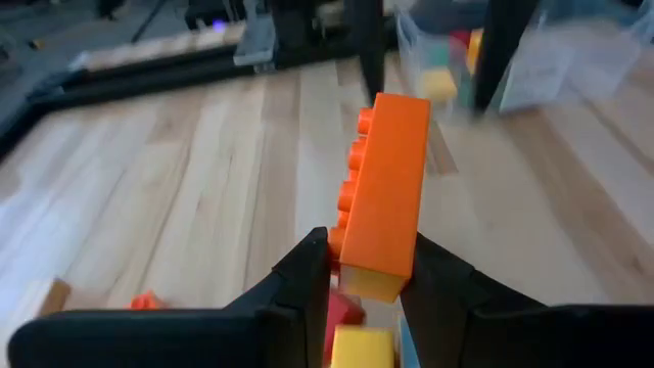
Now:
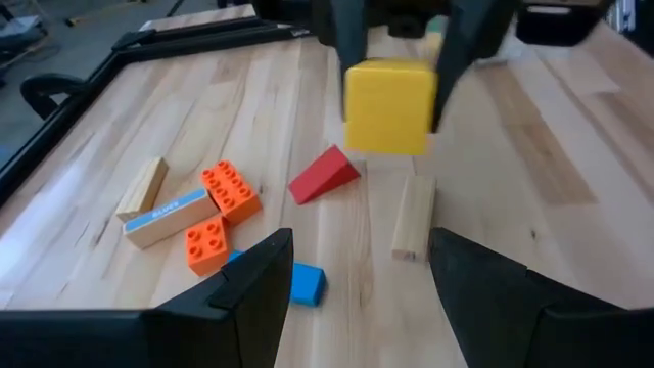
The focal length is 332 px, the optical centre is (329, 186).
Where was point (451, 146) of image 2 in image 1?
[483, 251]
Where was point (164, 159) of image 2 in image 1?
[61, 281]
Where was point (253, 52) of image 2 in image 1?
[205, 95]
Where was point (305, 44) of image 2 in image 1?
[270, 84]
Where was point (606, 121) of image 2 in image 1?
out of view
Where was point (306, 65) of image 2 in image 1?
[271, 116]
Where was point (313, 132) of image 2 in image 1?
[280, 225]
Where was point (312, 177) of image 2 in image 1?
hidden
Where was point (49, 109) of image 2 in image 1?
out of view
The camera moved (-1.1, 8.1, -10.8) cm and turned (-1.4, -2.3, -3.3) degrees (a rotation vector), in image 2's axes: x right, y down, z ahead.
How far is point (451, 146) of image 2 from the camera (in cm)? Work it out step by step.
Match in image 1: (483, 251)
Lens distortion: small
With the camera's turn undone = (483, 251) rotated by (1.4, 2.3, 3.3) degrees = (495, 253)
Parallax in y = 253 - 146 = 107 px
Pixels from centre = 253 - 186 = 67 px
Depth = (focal length * move down - pixels from centre * move ahead) / parallax = (332 * 8.1 - 67 * (-10.8)) / 107 = (2689.2 - (-723.6)) / 107 = 3412.8 / 107 = 31.9 cm
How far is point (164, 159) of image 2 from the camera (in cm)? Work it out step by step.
Match in image 1: (61, 281)
Lens distortion: small
With the camera's turn undone = (61, 281) rotated by (1.4, 2.3, 3.3) degrees = (79, 255)
Parallax in y = 255 - 159 = 96 px
Pixels from centre = 255 - 186 = 69 px
Depth = (focal length * move down - pixels from centre * move ahead) / parallax = (332 * 8.1 - 69 * (-10.8)) / 96 = (2689.2 - (-745.2)) / 96 = 3434.4 / 96 = 35.8 cm
